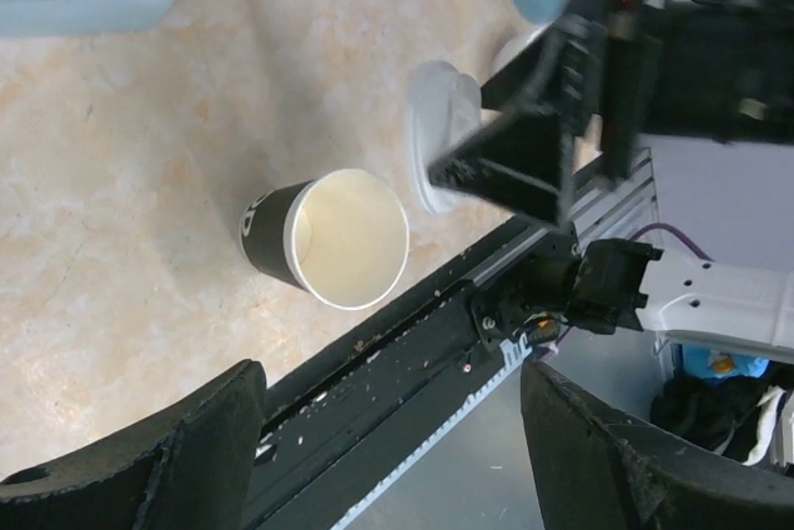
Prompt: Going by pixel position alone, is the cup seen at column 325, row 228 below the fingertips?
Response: No.

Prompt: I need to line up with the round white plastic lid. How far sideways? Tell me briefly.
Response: Just about 0.03 metres to the right.

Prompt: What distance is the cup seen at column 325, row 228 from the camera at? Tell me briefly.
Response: 0.42 metres or so.

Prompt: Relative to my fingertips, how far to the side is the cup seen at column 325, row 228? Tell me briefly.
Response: 0.05 metres to the left.

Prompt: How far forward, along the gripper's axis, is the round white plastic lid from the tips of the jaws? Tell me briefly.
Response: Looks like 0.21 metres.

